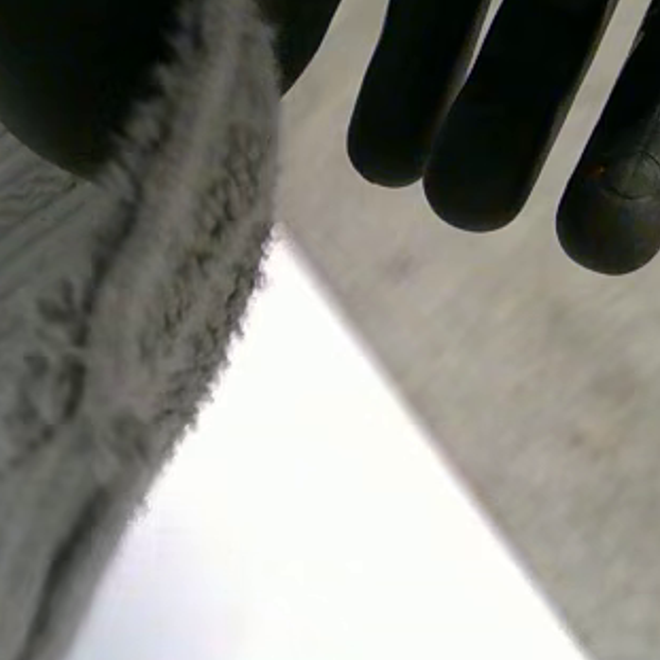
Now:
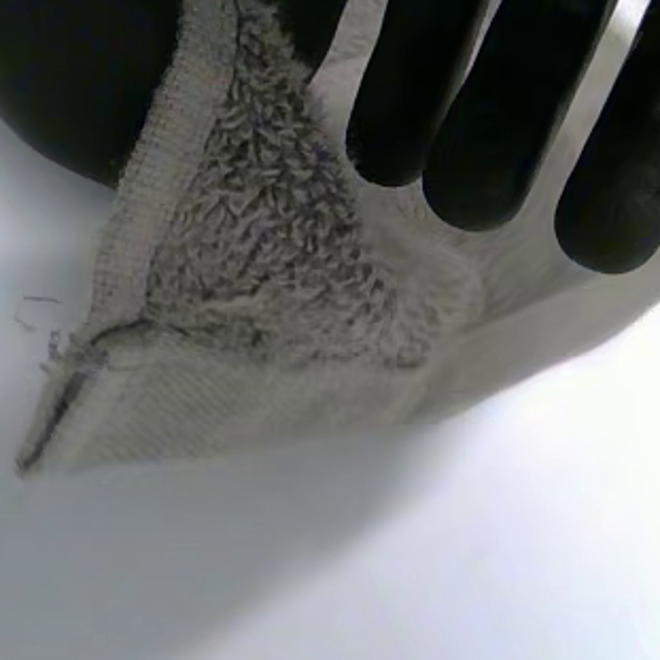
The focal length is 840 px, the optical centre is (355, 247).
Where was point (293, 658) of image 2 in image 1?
out of view
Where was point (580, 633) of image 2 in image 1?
out of view
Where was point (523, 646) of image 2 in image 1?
out of view
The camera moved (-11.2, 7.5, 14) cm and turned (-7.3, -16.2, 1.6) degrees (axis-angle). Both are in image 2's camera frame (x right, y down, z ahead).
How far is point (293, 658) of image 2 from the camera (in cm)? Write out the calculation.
Same point in image 1: out of view, so can't triangulate
Depth by eye ≈ 15.4 cm
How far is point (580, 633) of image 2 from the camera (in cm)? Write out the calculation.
Same point in image 1: out of view, so can't triangulate
Depth by eye ≈ 19.2 cm
